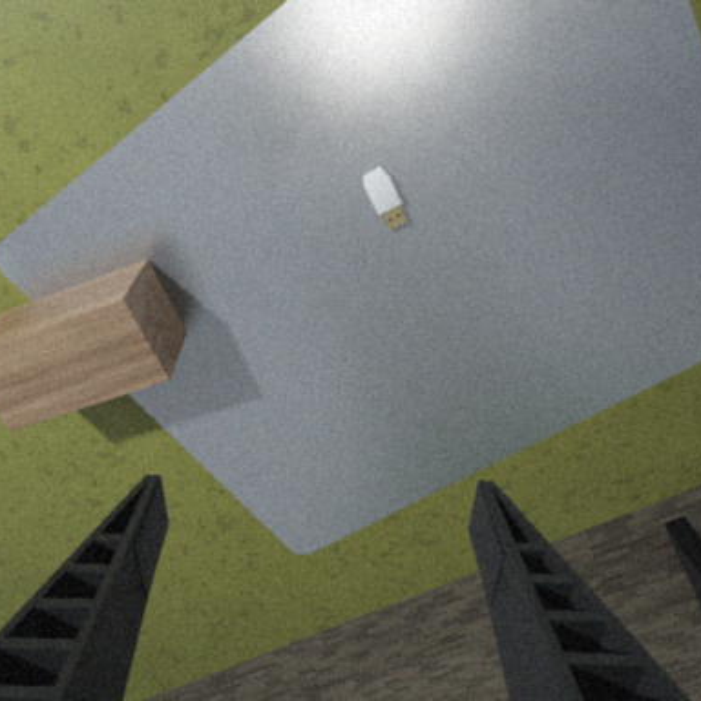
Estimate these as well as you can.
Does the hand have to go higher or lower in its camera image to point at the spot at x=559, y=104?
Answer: up
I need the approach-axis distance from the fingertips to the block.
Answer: 19.3cm
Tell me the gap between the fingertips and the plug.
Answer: 25.6cm
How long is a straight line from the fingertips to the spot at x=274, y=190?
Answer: 26.0cm
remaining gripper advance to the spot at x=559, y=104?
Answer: 26.4cm
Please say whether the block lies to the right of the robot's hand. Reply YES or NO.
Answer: NO
